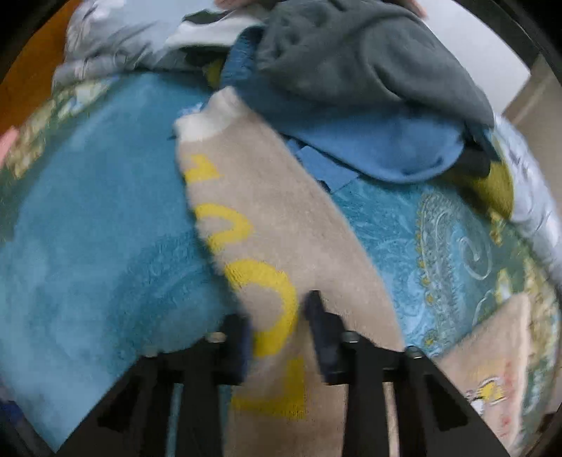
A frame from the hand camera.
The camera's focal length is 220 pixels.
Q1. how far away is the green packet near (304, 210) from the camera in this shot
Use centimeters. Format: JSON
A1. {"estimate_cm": null}

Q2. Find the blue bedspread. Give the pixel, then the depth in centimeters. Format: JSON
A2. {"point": [105, 218], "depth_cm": 16.0}

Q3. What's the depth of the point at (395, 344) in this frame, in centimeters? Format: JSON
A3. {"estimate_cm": 12.3}

